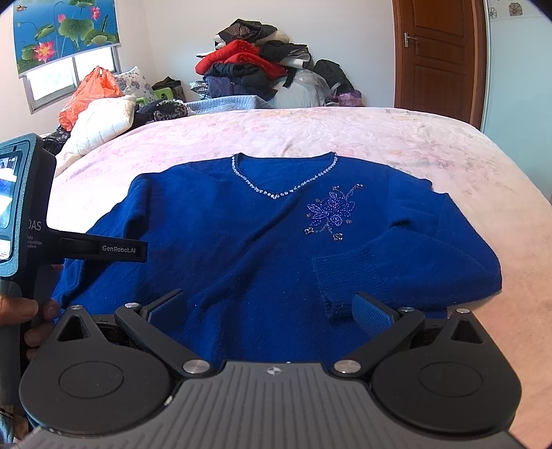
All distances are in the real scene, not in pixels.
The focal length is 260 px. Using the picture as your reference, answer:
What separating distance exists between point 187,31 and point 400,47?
86.14 inches

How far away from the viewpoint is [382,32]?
5.335 ft

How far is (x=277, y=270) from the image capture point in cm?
24.9

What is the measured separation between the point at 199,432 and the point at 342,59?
8.424ft

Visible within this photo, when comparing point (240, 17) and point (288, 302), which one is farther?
point (240, 17)

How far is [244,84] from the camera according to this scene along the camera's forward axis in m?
1.636

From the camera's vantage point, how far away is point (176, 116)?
904 millimetres

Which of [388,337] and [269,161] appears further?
[269,161]

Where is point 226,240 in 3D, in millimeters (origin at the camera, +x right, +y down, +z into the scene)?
(-51, 12, 291)

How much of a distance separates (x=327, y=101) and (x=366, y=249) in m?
2.041

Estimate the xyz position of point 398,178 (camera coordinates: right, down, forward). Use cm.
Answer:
(19.1, -7.8, 34.9)

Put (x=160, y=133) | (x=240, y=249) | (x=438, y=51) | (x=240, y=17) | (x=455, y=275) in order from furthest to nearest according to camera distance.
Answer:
(x=240, y=17), (x=438, y=51), (x=160, y=133), (x=240, y=249), (x=455, y=275)

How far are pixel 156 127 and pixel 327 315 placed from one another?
2.846 ft

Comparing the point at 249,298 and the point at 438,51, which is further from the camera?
the point at 438,51

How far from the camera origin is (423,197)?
291 millimetres

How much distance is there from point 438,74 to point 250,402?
2655 millimetres

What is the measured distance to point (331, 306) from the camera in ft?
0.684

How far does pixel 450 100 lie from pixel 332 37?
125.4cm

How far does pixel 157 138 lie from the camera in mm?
685

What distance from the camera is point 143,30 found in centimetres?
209.7

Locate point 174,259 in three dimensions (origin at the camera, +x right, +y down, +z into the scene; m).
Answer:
(-0.109, 0.033, 0.274)

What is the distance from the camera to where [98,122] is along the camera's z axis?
77.5cm

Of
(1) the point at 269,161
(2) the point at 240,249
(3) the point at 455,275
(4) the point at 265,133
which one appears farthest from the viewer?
(4) the point at 265,133
